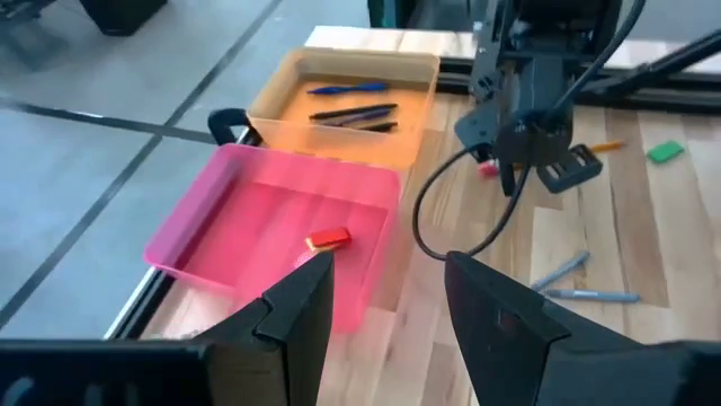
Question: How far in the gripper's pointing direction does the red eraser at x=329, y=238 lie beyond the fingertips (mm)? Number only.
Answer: 300

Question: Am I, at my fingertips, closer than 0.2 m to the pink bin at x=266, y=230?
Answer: nope

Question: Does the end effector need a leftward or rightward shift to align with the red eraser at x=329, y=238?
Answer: left

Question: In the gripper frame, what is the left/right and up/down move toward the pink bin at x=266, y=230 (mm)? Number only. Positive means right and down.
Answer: -138, 138

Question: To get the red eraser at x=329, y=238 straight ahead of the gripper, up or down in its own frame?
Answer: down

